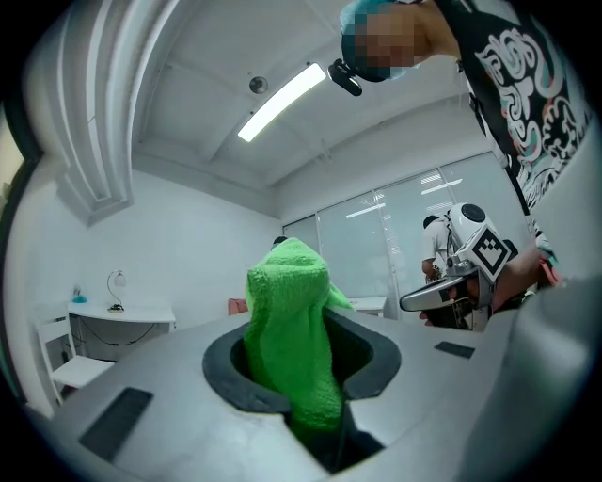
Query: Need depth of the point at [226, 277] from the camera.
Result: 7.3 ft.
Query: How long would a straight line from the point at [395, 305] to the point at [245, 148] be?
Result: 12.4 ft.
Query: Give me the depth of the point at [222, 157].
Result: 8.3 ft.
Query: Which is further into the scene, the point at [278, 157] or the point at [190, 263]?
Result: The point at [278, 157].
Query: Work out how far the point at [395, 305] is from the camera's viewpoint.
Result: 5.6 ft.
Query: Can you estimate how far the point at [209, 163] is from the point at [190, 263]?
Result: 6.6 ft.
